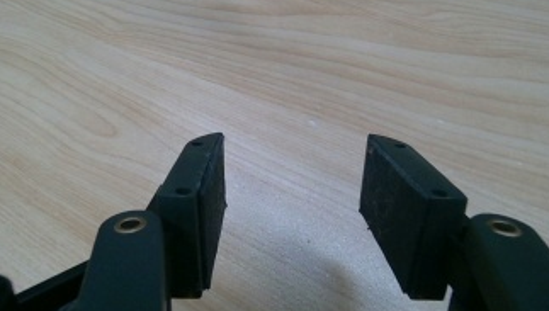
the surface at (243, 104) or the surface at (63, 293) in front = The surface at (63, 293).
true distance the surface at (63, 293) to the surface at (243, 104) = 4.6 inches.
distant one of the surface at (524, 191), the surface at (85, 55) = The surface at (85, 55).
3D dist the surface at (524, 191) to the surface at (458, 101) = 1.9 inches.
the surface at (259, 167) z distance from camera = 5.8 inches.
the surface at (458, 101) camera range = 6.6 inches.
